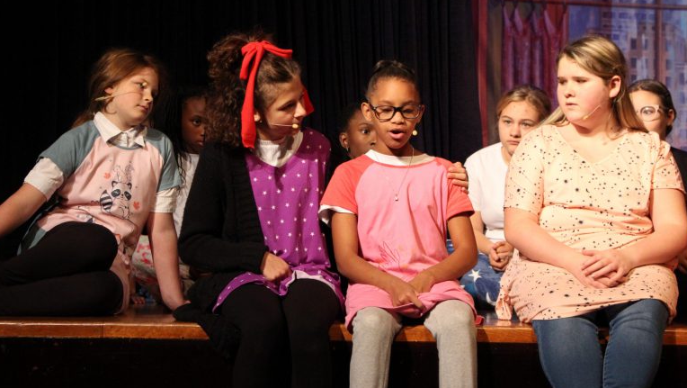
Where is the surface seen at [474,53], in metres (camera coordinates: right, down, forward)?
(0.60, -0.64, 8.04)

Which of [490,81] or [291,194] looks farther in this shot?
[490,81]

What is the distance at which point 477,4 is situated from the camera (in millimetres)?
8329

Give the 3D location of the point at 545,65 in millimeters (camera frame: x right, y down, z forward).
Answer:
(973, -620, 8453)

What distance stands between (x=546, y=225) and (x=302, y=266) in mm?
652

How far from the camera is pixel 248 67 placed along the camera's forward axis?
15.8 ft

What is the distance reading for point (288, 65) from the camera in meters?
4.84

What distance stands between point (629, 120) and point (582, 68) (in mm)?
236

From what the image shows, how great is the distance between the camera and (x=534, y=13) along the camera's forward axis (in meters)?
8.46

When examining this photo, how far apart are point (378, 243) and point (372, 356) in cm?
56

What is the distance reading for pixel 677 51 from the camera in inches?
347

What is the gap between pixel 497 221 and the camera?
6.07 m

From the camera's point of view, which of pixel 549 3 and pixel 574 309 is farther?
pixel 549 3

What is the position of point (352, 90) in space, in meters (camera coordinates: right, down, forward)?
(0.04, -0.45, 7.68)

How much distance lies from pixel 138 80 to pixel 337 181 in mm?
799

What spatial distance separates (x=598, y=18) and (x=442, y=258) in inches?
166

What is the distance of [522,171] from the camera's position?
4656 mm

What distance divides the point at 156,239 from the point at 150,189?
15cm

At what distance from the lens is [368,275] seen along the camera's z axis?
14.3 ft

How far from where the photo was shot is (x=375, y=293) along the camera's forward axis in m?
4.34

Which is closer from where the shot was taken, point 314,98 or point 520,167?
point 520,167
